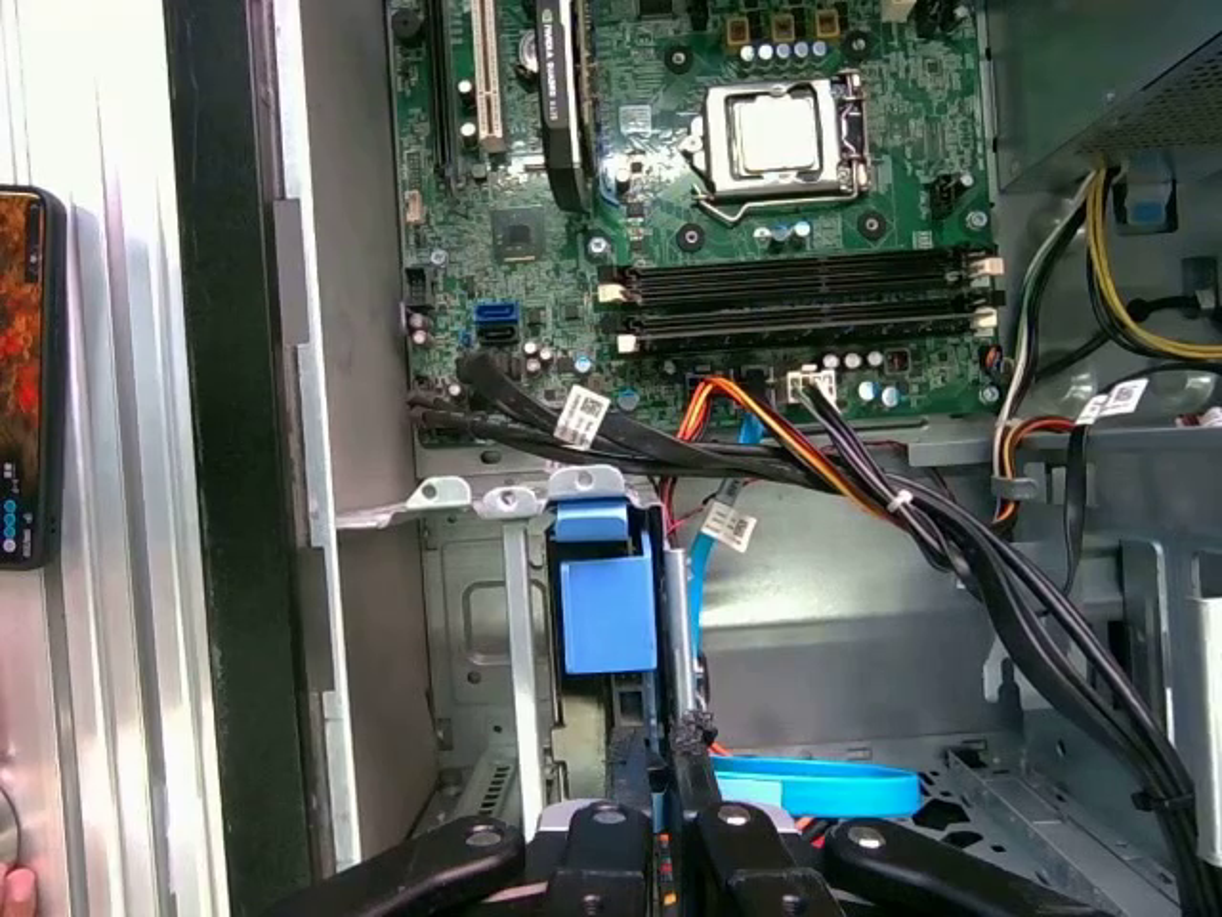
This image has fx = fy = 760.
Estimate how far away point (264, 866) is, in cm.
16.1
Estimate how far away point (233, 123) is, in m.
0.159
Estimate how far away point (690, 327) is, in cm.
30.4
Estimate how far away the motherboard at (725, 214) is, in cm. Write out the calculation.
Actual span ~ 24.5 cm
Endpoints: (401, 214), (990, 214)
Span in the image = 990 - 401 = 589 px
Depth = focal length * actual span / span in the image = 760 * 24.5 / 589 = 31.6 cm
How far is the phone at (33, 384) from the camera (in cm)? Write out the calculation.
Actual span ~ 16.6 cm
Endpoints: (33, 188), (33, 566)
Span in the image = 566 - 188 = 378 px
Depth = focal length * actual span / span in the image = 760 * 16.6 / 378 = 33.4 cm
